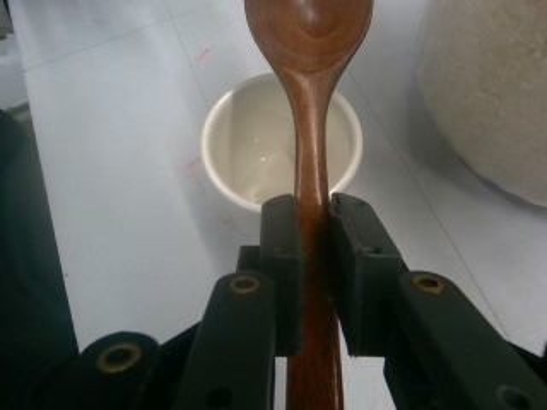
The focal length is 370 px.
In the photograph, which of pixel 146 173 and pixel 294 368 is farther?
pixel 146 173

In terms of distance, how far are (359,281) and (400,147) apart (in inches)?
6.28

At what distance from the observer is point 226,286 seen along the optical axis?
7.1cm

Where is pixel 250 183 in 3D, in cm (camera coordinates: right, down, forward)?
(-1.2, -1.2, 20.4)

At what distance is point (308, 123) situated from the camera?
10.3cm

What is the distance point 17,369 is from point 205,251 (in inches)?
7.30

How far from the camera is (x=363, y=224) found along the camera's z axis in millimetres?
86

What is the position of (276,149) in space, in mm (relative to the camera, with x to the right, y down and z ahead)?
(2, -30, 200)

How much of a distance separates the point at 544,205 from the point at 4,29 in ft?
4.66

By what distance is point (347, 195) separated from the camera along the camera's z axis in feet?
0.33

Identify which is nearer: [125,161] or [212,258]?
[212,258]

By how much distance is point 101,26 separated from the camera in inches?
10.28

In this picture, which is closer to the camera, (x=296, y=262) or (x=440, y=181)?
(x=296, y=262)

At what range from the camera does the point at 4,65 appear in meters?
1.03

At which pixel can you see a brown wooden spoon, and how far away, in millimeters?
[311,110], 103 millimeters

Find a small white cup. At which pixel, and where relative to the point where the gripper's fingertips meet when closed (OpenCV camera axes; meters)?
(281, 147), offset (-0.006, -0.039, 0.088)

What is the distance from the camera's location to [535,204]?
0.18 metres

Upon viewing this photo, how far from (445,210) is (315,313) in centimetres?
14.1

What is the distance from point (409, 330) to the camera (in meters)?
0.06
